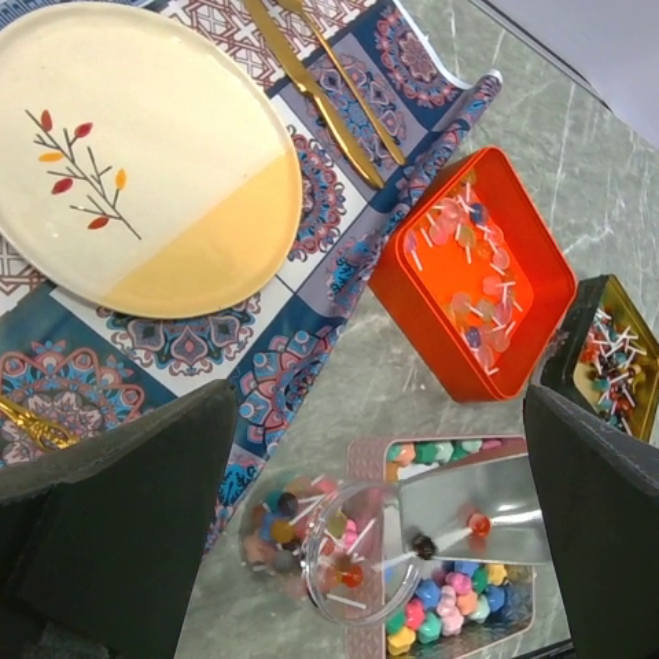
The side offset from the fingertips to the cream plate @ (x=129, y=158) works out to 7 inches left.
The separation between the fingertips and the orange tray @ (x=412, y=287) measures 11 inches.
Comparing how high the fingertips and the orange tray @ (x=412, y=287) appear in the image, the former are lower.
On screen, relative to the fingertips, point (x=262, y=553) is lower.
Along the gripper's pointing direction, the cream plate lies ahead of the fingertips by 9 inches.
